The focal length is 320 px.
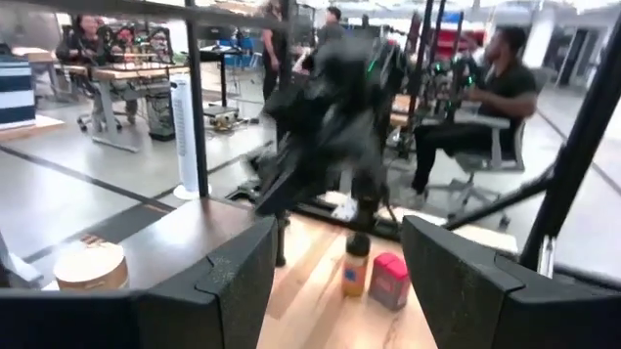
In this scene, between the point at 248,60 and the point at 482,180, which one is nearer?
the point at 482,180

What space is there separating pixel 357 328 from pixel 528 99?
1962mm

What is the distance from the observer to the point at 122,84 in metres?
3.363

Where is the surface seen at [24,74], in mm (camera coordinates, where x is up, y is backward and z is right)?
(432, -1366, -1235)

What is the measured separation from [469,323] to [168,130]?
162.25 inches

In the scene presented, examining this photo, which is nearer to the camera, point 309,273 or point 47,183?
point 309,273

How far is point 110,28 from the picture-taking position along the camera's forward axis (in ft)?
10.694

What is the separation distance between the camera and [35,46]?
11.461 feet

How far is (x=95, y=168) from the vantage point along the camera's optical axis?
297.8 centimetres

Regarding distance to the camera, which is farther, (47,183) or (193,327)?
(47,183)

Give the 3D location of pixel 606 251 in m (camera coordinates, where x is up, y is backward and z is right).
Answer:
(-0.524, -2.115, 2.012)

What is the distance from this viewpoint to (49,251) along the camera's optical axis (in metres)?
1.849

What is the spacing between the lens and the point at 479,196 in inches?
103.67

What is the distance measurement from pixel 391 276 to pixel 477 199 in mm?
2497

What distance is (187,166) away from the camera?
246.7 cm

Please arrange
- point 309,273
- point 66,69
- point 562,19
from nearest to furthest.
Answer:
point 309,273 < point 66,69 < point 562,19

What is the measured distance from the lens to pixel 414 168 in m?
3.052

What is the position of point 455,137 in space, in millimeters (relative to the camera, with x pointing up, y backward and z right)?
(250, -2115, 972)

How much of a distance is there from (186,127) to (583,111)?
7.419 feet

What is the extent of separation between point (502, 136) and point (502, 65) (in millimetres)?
451

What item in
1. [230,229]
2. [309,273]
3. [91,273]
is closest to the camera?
[91,273]

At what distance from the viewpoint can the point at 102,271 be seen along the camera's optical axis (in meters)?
0.302

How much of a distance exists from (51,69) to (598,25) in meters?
6.728
